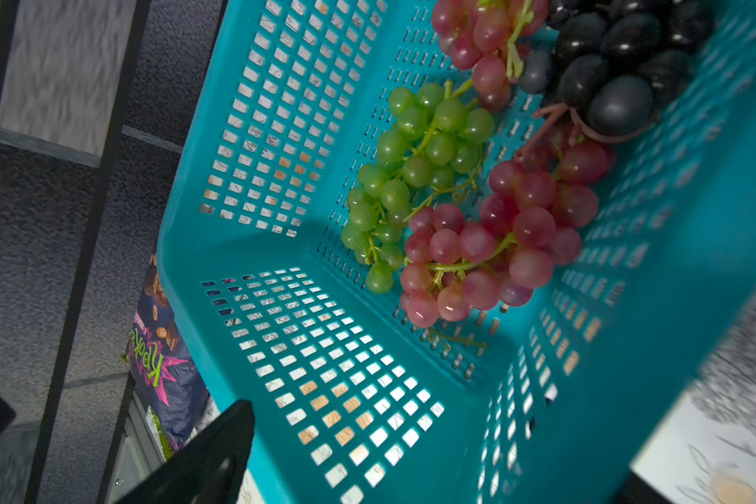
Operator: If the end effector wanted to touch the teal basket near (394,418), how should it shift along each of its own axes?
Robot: 0.1 in right; 1.9 in down; 1.3 in forward.
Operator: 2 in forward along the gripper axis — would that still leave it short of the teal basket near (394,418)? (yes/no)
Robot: No.
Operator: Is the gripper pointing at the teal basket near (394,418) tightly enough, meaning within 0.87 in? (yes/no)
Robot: No.
